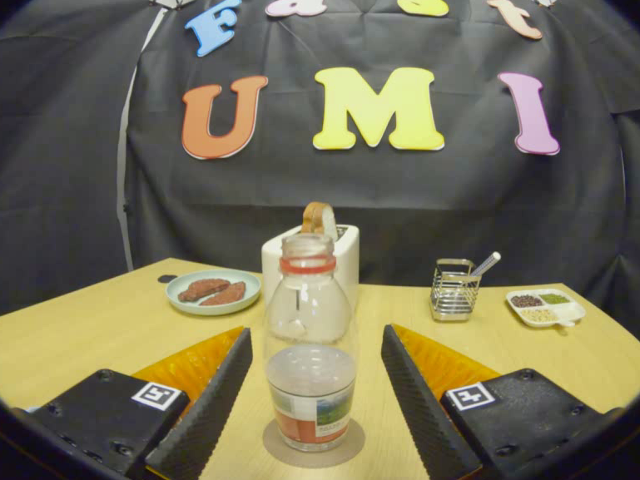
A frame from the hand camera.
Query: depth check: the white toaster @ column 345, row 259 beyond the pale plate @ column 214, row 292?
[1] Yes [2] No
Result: 2
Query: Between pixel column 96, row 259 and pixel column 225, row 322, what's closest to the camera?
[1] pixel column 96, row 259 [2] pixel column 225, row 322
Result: 2
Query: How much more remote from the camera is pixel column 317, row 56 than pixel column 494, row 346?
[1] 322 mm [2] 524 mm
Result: 1
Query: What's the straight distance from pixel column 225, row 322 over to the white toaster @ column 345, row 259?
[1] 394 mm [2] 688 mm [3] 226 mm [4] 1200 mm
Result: 3
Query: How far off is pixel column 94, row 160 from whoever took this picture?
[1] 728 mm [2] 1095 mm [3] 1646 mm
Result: 1
